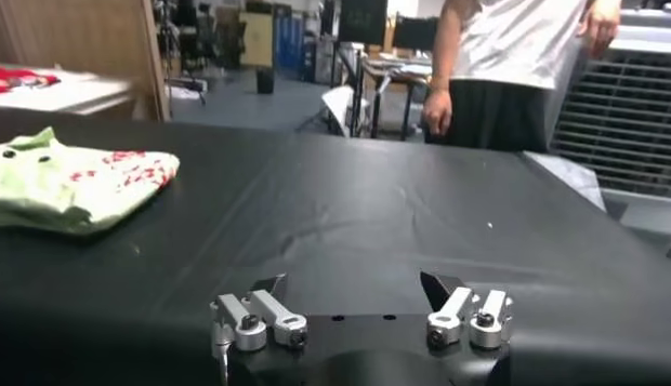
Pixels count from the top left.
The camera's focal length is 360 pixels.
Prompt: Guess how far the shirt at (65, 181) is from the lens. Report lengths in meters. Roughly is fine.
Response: 0.43 m

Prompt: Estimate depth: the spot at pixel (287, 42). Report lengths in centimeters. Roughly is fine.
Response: 681 cm

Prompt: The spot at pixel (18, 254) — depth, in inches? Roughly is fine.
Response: 14 in

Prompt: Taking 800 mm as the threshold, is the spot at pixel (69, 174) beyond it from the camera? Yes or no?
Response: no

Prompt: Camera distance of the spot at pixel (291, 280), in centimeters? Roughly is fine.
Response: 36 cm

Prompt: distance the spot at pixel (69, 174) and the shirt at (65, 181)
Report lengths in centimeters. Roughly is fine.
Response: 2 cm

